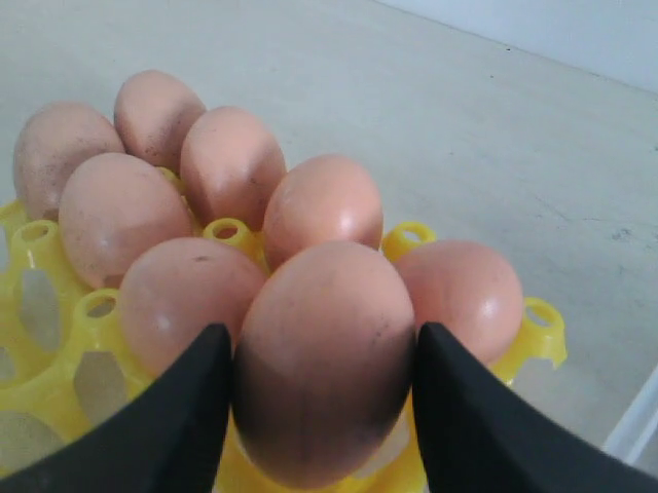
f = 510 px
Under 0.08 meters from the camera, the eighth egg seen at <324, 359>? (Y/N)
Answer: N
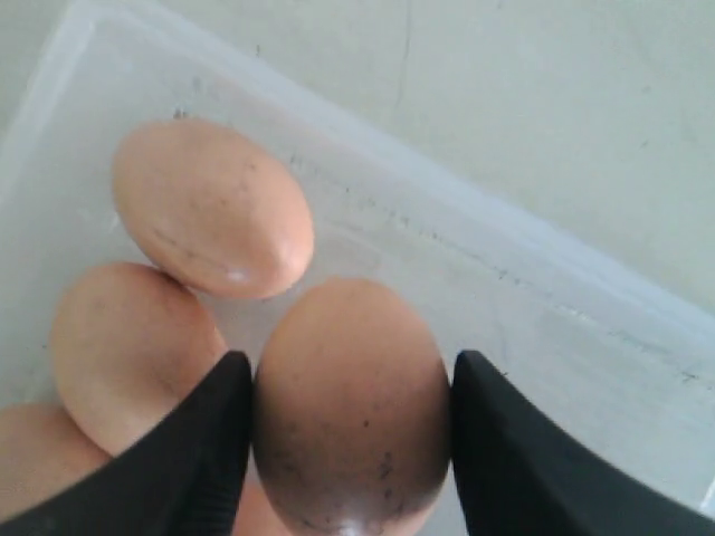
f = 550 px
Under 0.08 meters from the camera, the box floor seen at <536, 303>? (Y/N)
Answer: N
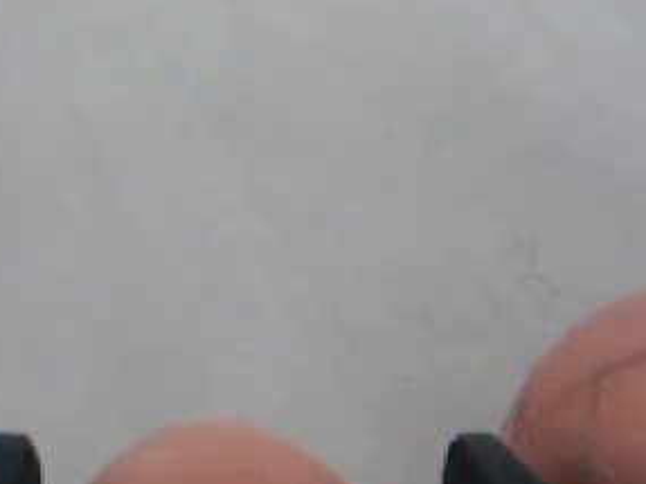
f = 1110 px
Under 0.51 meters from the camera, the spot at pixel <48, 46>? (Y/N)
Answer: Y
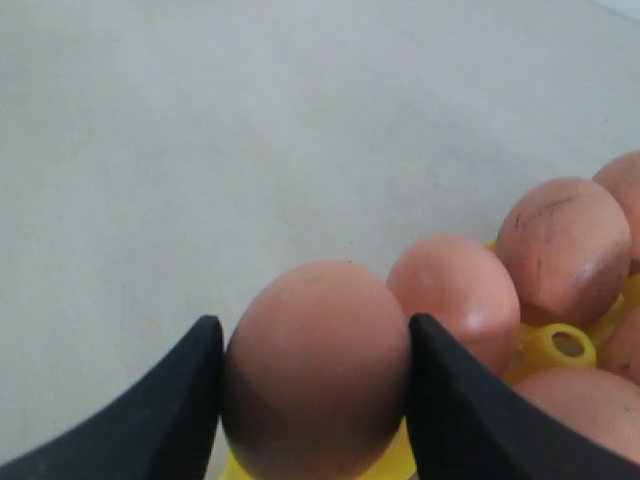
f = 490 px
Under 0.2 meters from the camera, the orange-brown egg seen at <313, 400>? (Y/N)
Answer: Y
